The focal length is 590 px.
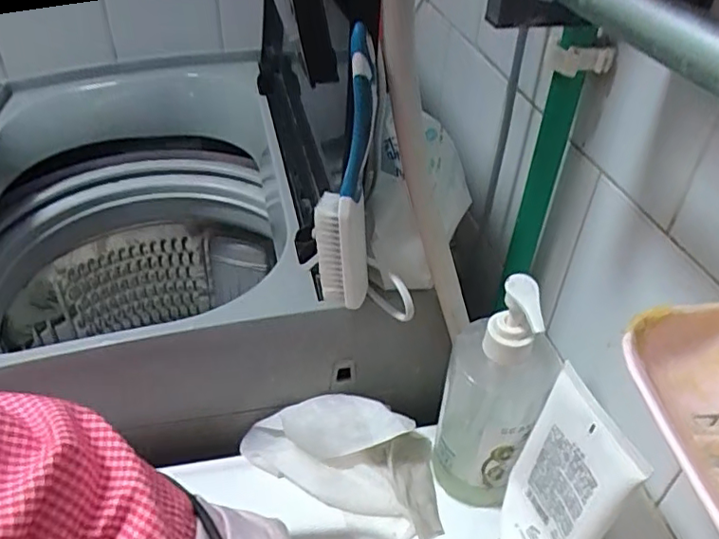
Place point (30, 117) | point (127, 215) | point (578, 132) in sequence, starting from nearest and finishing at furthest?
1. point (578, 132)
2. point (30, 117)
3. point (127, 215)

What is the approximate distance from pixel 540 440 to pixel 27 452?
0.944ft

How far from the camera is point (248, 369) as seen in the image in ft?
1.581

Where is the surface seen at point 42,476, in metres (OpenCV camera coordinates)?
(-0.126, 0.083, 0.233)

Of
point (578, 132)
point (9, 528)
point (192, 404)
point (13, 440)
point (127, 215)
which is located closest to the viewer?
point (9, 528)

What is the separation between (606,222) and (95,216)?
2.097ft

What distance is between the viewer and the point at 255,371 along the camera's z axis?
484mm

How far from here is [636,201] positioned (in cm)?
35.3

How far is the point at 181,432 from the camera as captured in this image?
50.2 centimetres

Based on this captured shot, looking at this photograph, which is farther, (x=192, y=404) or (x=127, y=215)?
(x=127, y=215)

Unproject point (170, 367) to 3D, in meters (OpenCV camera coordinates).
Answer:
(-0.149, 0.077, 0.462)

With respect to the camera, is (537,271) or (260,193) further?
(260,193)

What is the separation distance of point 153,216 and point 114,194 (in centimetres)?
8.2

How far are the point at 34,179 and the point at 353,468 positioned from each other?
537mm

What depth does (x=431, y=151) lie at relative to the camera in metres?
0.493

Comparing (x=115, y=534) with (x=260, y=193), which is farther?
(x=260, y=193)

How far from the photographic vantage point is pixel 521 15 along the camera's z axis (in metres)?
0.270

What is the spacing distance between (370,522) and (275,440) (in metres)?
0.103

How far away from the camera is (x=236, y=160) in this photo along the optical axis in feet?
2.761

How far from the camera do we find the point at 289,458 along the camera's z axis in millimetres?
473

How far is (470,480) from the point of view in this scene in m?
0.446

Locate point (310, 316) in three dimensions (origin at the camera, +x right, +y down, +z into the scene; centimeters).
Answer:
(-3.8, 3.7, 45.8)

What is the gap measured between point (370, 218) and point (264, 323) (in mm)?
117
